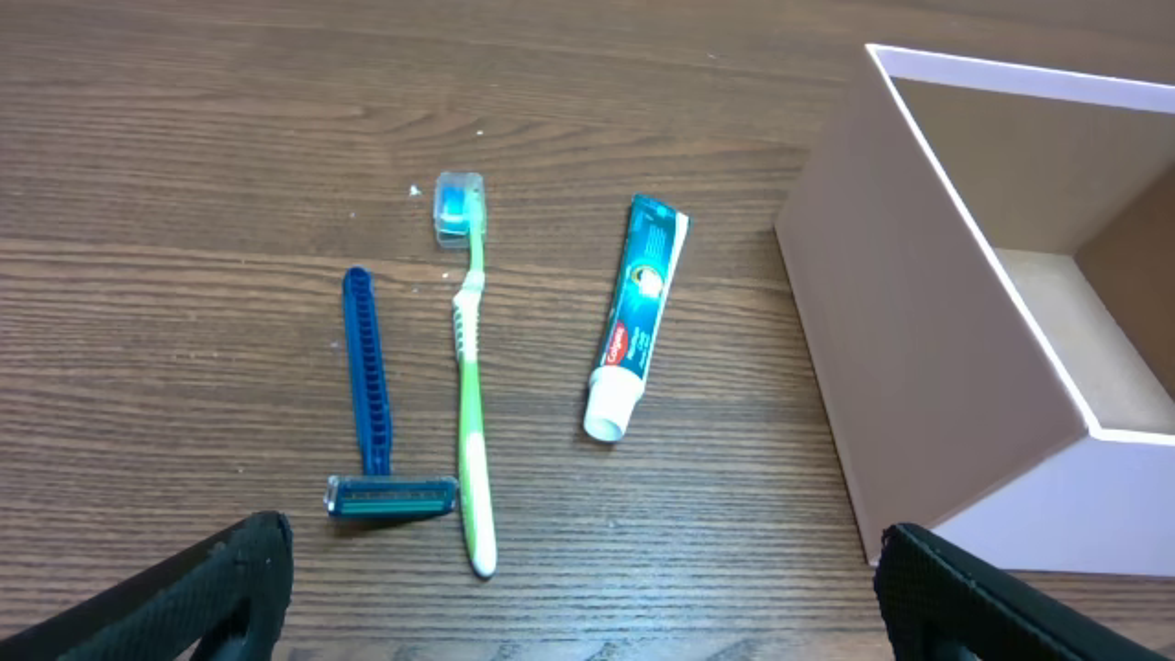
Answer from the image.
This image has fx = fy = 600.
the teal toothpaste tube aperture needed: 2.1 centimeters
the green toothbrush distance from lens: 22.8 centimeters
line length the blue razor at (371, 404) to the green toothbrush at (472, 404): 3.7 centimeters
